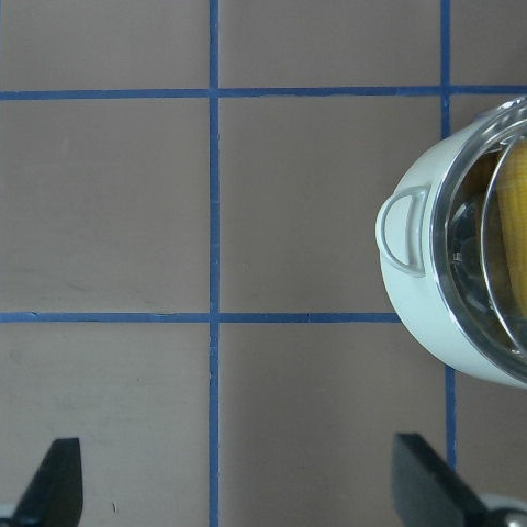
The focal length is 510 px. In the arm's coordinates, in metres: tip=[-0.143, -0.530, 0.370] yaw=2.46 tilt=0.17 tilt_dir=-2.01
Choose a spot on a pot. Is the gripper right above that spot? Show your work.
Pot: at (427, 224)
Going straight down, the gripper lands at: (220, 342)
Error right in the picture ≈ 0.164 m
Error up in the picture ≈ 0.104 m
Picture right, in the arm's axes = (cos(yaw), sin(yaw)) = (cos(2.46), sin(2.46)) = (-0.777, 0.630)
Picture up, in the arm's axes = (-sin(yaw), cos(yaw)) = (-0.630, -0.777)
Move = error right × picture right + error up × picture up = 0.164 × (-0.777, 0.630) + 0.104 × (-0.630, -0.777) = (-0.193, 0.023) m
New position = tip + move = (-0.143, -0.530) + (-0.193, 0.023) = (-0.336, -0.507) m
Distance to move = √((-0.193)² + 0.023²) = 0.194 m
Lined up (within 0.02 m)? 0.194 ≥ 0.02, so no
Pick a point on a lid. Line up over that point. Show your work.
Lid: at (511, 208)
Going straight down, the gripper lands at: (220, 342)
Error right in the picture ≈ 0.258 m
Error up in the picture ≈ 0.125 m
Picture right, in the arm's axes = (cos(yaw), sin(yaw)) = (cos(2.46), sin(2.46)) = (-0.777, 0.630)
Picture up, in the arm's axes = (-sin(yaw), cos(yaw)) = (-0.630, -0.777)
Move = error right × picture right + error up × picture up = 0.258 × (-0.777, 0.630) + 0.125 × (-0.630, -0.777) = (-0.279, 0.065) m
New position = tip + move = (-0.143, -0.530) + (-0.279, 0.065) = (-0.422, -0.465) m
Distance to move = √((-0.279)² + 0.065²) = 0.286 m
Lined up already (within 0.02 m)? 0.286 ≥ 0.02, so no
